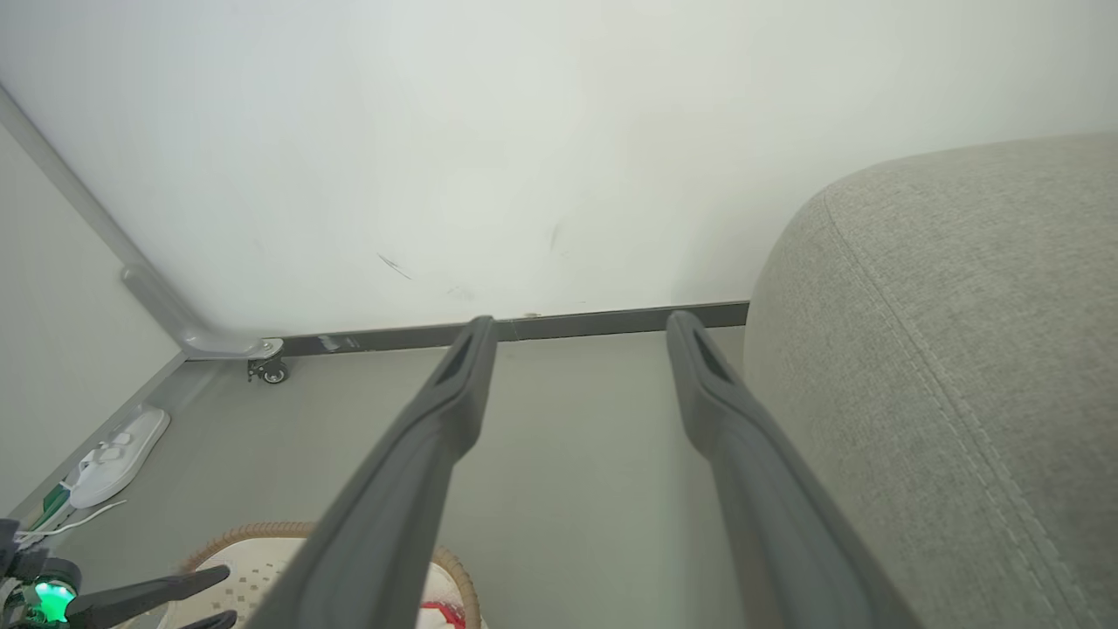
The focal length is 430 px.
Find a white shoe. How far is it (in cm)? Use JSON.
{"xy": [110, 464], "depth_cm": 62.6}
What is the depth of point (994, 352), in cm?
15.0
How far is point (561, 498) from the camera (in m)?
0.488
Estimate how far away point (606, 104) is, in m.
0.454
